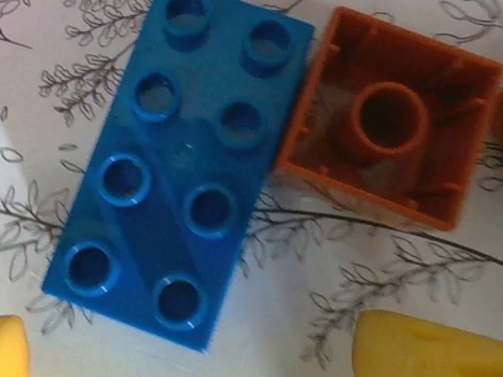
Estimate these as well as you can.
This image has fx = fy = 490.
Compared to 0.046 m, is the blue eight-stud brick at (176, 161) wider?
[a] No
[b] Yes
a
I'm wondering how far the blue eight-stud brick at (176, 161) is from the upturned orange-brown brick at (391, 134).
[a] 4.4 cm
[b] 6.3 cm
a
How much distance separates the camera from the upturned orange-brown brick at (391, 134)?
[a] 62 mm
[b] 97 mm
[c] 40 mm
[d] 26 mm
b
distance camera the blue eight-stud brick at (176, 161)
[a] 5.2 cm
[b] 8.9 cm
b
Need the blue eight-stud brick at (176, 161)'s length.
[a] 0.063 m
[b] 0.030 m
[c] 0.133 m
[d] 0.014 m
a
